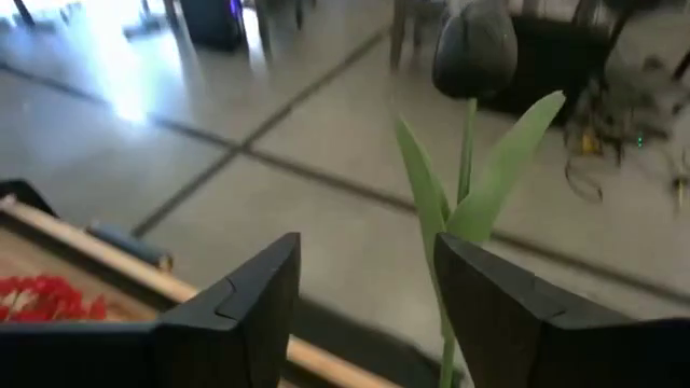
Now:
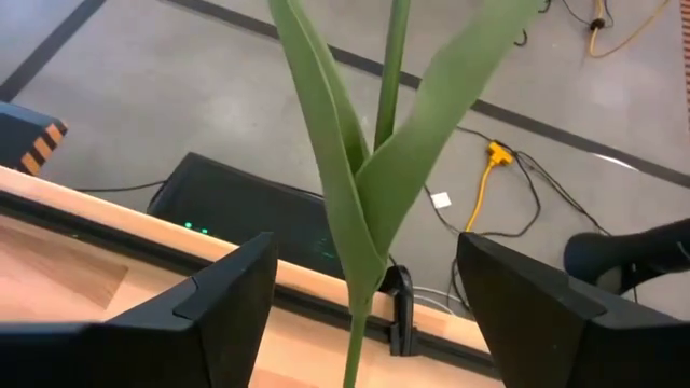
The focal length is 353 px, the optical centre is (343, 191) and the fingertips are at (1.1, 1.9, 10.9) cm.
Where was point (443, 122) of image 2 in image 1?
[500, 187]
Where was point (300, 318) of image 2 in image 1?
out of view
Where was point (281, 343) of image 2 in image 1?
out of view
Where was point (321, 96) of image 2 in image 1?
[425, 177]
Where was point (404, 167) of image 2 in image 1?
[476, 217]
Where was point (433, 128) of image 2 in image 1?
[494, 191]
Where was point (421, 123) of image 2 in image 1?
[486, 188]
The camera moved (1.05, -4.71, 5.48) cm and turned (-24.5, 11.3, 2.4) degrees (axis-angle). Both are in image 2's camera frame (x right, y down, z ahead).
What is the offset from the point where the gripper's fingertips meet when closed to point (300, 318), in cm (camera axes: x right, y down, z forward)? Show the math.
In image 1: out of view, so can't triangulate
Depth ≈ 33.4 cm
Right of the camera = (x − centre x) × depth ÷ focal length = (300 − 343) × 33.4 ÷ 353 = -4.1 cm
Down from the camera = (y − centre y) × depth ÷ focal length = (318 − 191) × 33.4 ÷ 353 = 12.0 cm
Offset = (right, down, depth) − fingertips = (-4.1, 12.0, 33.4) − (1.1, 1.9, 10.9) = (-5.2, 10.1, 22.5) cm
Between the fingers? no
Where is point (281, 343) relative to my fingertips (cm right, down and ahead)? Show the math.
In image 1: out of view, so can't triangulate
Depth ≈ 32.3 cm
Right of the camera = (x − centre x) × depth ÷ focal length = (281 − 343) × 32.3 ÷ 353 = -5.7 cm
Down from the camera = (y − centre y) × depth ÷ focal length = (343 − 191) × 32.3 ÷ 353 = 13.9 cm
Offset = (right, down, depth) − fingertips = (-5.7, 13.9, 32.3) − (1.1, 1.9, 10.9) = (-6.8, 12.0, 21.4) cm
Between the fingers? no
